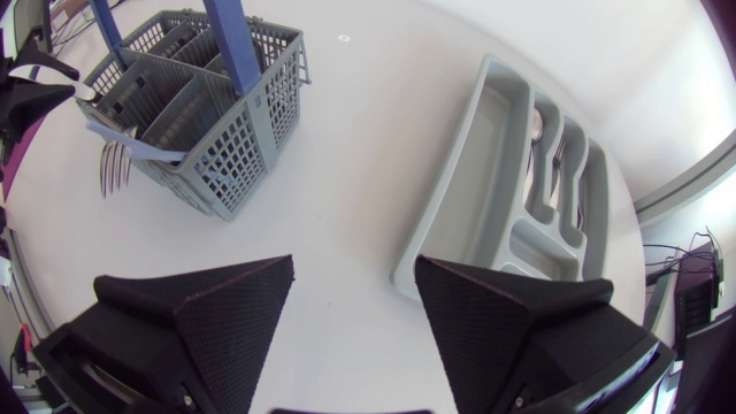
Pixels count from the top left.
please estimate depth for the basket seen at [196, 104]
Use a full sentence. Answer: The distance between the lens and the basket seen at [196, 104] is 0.171 m.
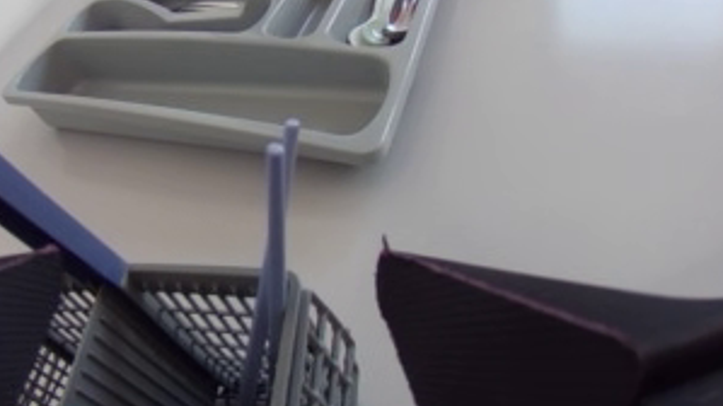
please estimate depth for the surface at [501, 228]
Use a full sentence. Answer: The distance between the lens and the surface at [501, 228] is 0.300 m.
